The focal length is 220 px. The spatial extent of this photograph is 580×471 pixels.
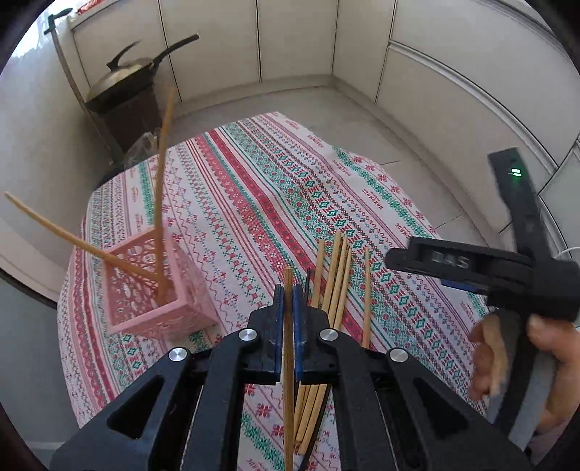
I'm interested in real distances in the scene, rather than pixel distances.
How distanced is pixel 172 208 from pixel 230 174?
0.326 feet

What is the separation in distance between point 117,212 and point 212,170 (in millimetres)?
181

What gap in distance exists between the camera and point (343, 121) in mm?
863

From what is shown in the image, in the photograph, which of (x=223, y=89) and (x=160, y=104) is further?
(x=223, y=89)

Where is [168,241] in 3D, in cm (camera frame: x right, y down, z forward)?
(-9.4, 0.3, 15.5)

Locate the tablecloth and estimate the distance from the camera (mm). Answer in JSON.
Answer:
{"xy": [254, 188], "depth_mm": 300}

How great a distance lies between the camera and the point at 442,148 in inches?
23.55

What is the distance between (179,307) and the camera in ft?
0.435

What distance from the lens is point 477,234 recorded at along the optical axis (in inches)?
22.72

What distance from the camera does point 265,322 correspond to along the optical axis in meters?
0.086

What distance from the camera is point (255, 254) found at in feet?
0.849

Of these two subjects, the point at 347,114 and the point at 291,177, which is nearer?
the point at 291,177

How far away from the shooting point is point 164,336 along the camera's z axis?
0.182 m

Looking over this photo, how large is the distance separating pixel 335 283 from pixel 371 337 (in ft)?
0.236

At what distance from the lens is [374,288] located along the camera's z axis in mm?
236

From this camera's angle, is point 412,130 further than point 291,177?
Yes

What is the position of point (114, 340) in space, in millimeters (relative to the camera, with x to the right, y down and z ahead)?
(-224, 131, 195)

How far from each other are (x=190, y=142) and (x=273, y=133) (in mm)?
157
